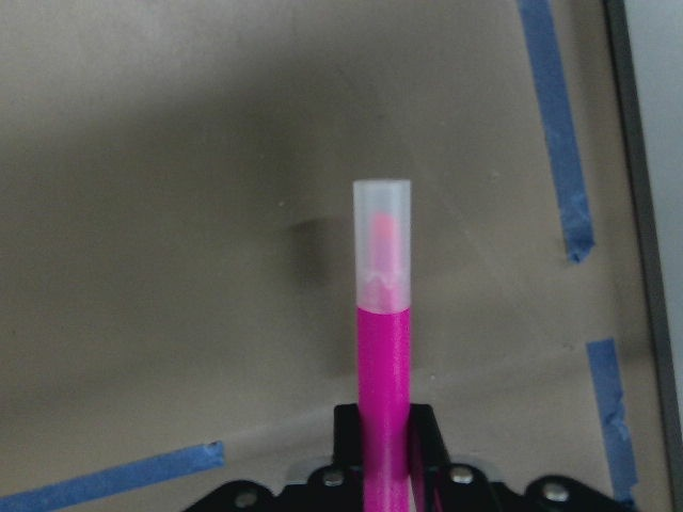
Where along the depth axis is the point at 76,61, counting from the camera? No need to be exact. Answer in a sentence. The point at 76,61 sits about 15 cm away.
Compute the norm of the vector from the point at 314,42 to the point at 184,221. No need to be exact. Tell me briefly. Roughly 7 cm.
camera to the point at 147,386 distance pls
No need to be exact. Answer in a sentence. It's roughly 17 cm from the lens.
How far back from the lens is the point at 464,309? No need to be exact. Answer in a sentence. It's 17 cm away.
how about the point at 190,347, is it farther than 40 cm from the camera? No
